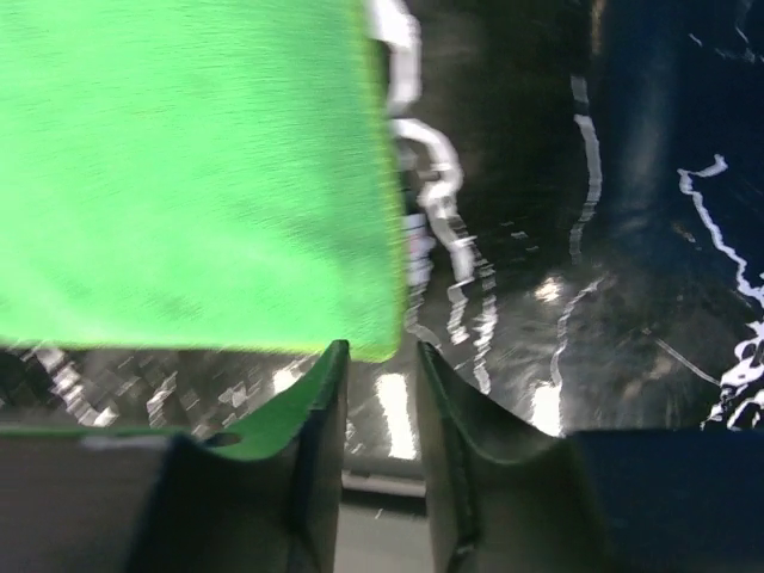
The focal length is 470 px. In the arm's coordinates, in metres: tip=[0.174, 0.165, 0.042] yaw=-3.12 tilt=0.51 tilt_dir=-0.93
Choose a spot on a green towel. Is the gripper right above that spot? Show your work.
Green towel: at (197, 178)
Spot straight below the gripper: (407, 308)
Error right in the image ≈ -0.081 m
Error up in the image ≈ 0.045 m
Image right, in the arm's axes = (cos(yaw), sin(yaw)) = (cos(-3.12), sin(-3.12)) = (-1.000, -0.022)
Image up, in the arm's axes = (-sin(yaw), cos(yaw)) = (0.022, -1.000)
Move = error right * image right + error up * image up = -0.081 * (-1.000, -0.022) + 0.045 * (0.022, -1.000) = (0.082, -0.043) m
Target = tip + move = (0.174, 0.165) + (0.082, -0.043) = (0.256, 0.122) m
Length of the move = sqrt(0.082^2 + (-0.043)^2) = 0.093 m
Lined up (within 0.02 m)? 0.093 >= 0.02, so no
